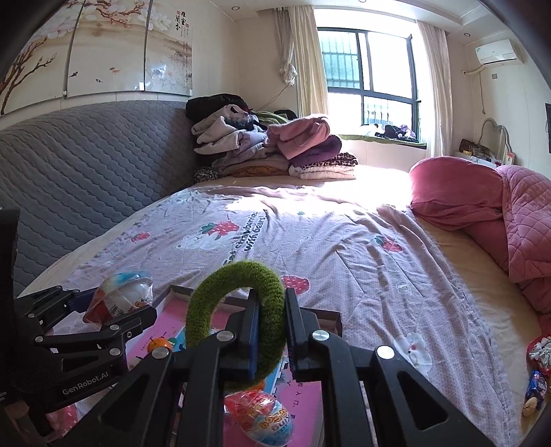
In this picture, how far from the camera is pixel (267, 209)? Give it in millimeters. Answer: 683 millimeters
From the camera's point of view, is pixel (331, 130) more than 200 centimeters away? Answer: no
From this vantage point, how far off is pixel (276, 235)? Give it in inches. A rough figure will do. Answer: 21 inches
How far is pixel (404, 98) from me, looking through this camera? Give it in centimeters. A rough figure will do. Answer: 225 centimeters
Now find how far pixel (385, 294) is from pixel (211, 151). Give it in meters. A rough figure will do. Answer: 1.17 meters
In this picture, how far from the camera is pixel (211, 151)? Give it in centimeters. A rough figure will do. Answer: 114 centimeters
